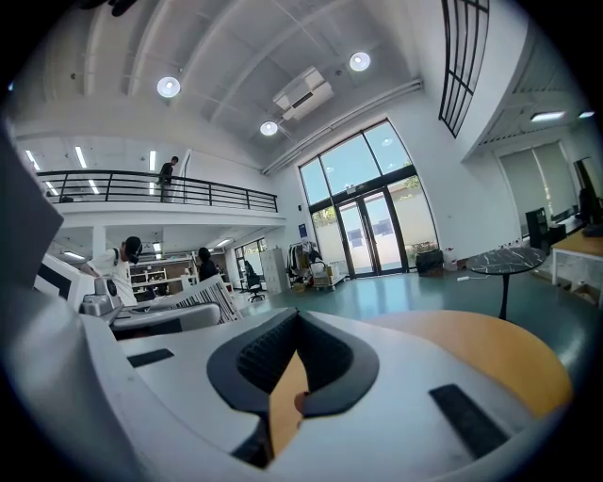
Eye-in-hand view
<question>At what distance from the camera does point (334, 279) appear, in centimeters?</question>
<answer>365.6 centimeters</answer>
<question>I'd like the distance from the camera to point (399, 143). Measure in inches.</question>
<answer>114.5 inches</answer>
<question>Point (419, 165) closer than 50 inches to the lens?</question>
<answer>nope</answer>
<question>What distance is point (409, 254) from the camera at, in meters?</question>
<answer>3.078 meters</answer>
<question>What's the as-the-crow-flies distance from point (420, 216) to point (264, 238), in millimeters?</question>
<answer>5620 millimeters</answer>
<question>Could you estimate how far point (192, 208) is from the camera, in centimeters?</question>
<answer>277.7 centimeters</answer>
